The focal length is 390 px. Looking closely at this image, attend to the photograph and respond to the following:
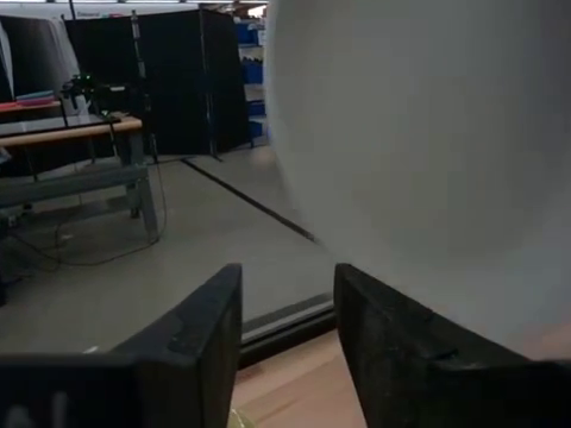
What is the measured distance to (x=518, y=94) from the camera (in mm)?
173

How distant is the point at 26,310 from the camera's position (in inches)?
76.89

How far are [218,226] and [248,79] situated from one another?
3405 millimetres

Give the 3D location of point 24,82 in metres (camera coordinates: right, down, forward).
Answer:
(-2.753, -1.388, 3.861)

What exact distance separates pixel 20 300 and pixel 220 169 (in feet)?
9.213

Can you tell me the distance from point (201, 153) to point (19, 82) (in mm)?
2222

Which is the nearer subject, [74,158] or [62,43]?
[74,158]

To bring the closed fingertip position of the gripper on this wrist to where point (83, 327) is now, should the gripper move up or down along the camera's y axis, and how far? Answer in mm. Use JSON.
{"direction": "down", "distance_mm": 541}

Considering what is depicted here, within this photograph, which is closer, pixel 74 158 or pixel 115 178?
pixel 115 178

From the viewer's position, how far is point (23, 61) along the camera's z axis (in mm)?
3831

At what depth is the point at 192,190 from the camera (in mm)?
3852

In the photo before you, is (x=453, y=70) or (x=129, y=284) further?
(x=129, y=284)

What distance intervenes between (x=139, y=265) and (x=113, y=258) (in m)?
0.240

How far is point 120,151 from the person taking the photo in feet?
8.577

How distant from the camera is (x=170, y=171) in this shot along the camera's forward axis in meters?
4.597

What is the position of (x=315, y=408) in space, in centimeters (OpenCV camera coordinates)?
(2.8, 18.0, 35.5)

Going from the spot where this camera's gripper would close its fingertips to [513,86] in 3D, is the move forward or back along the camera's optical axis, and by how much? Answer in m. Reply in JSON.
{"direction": "forward", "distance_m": 0.063}

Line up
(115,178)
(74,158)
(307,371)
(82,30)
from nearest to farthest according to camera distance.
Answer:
(307,371)
(115,178)
(74,158)
(82,30)

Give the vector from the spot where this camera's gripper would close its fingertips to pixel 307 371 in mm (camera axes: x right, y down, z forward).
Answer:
(20, 143, 289)

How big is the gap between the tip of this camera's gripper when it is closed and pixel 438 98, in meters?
0.112

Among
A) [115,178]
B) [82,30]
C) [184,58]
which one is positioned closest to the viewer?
[115,178]

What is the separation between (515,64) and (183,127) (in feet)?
17.142

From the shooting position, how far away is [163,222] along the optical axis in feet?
10.071

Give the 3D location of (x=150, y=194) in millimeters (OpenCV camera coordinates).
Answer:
(-992, -144, 2764)

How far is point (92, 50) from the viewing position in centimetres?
432.9

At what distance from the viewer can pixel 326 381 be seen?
386 mm

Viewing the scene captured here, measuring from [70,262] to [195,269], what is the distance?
0.866 m
